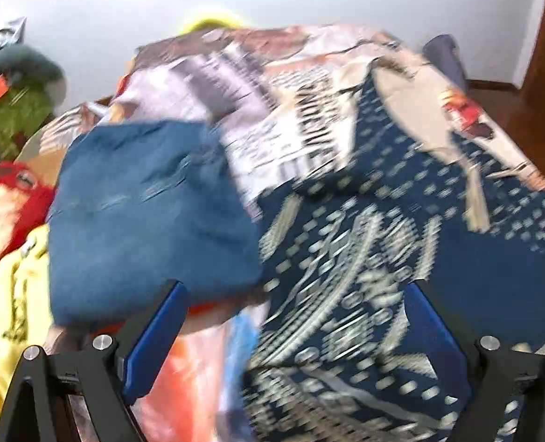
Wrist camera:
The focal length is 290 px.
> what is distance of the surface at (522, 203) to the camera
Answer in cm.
Its depth is about 26.0 cm.
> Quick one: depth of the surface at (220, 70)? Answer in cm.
It's roughly 47.4 cm from the lens.
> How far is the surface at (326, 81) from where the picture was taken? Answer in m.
The depth is 0.466 m.
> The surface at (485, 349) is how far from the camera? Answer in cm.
It's 5.9 cm away.
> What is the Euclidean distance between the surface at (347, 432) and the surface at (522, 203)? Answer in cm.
Looks like 33.1 cm.
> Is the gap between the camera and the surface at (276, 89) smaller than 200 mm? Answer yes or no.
No
